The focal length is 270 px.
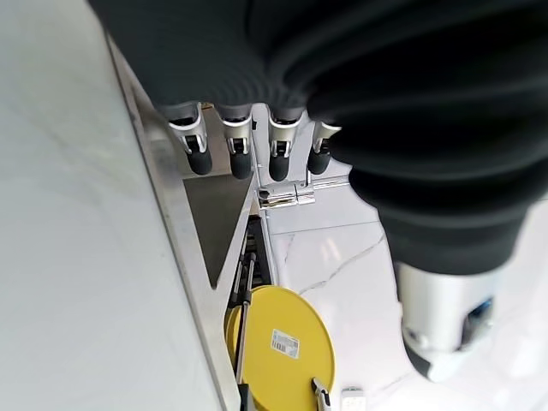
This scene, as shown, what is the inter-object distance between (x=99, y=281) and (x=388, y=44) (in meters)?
0.08

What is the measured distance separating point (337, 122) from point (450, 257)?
0.04 meters

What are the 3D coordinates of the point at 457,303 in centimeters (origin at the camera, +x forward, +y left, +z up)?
(7.4, -4.8, -2.3)

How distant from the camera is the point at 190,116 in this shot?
0.358ft

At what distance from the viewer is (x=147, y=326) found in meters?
0.08

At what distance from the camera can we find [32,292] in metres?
0.05

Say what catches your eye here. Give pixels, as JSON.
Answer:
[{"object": "yellow plate", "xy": [282, 350]}]

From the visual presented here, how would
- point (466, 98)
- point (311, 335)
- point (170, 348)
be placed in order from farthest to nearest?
point (311, 335) > point (170, 348) > point (466, 98)

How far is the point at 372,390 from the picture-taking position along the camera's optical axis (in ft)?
2.81

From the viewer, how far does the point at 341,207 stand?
637 millimetres

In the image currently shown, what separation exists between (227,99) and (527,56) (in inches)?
2.47

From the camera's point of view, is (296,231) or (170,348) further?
(296,231)

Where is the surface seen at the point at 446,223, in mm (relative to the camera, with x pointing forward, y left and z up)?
(58, -36, -1)

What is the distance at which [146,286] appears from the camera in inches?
3.15

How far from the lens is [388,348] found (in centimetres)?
79.1

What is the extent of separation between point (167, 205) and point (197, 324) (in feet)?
0.16

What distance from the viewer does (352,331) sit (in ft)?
2.53

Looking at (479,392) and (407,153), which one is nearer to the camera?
(407,153)
